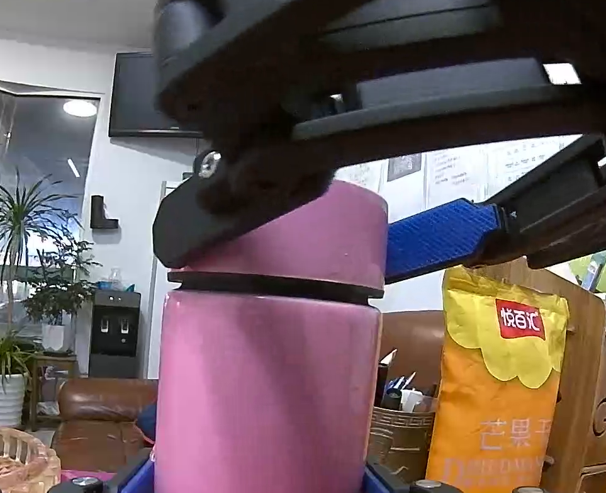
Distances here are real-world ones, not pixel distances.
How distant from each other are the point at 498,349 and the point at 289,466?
28.6 centimetres

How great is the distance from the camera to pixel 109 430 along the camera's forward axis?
1.65 metres

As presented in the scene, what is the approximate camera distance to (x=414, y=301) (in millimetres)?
1248

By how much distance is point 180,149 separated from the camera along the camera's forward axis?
329.8cm

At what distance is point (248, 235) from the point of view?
10.2 centimetres

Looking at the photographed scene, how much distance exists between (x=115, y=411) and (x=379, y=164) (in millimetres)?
1475

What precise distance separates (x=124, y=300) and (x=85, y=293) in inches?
11.35

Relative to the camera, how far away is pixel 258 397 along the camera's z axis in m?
0.10

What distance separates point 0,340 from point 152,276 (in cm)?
110.9

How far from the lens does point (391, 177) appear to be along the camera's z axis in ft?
4.63

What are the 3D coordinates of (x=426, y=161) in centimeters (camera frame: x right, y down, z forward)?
(33.6, -24.2, 125.6)

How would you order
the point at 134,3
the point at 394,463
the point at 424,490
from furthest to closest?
the point at 134,3
the point at 394,463
the point at 424,490

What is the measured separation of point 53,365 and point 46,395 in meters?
0.20

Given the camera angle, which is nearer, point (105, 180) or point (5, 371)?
point (5, 371)

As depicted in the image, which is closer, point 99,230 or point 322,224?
point 322,224

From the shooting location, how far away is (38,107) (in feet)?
10.08

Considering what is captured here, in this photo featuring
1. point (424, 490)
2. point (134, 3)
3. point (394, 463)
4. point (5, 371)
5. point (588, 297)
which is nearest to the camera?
point (424, 490)

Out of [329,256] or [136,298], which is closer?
[329,256]

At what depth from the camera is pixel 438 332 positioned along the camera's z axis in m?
0.74

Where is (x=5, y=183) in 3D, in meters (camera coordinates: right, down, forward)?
(-2.098, -0.560, 2.911)

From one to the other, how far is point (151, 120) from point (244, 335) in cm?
337.9

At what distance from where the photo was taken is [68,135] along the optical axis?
122.92 inches

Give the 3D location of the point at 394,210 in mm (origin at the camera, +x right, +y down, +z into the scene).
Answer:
(268, -111, 1378)
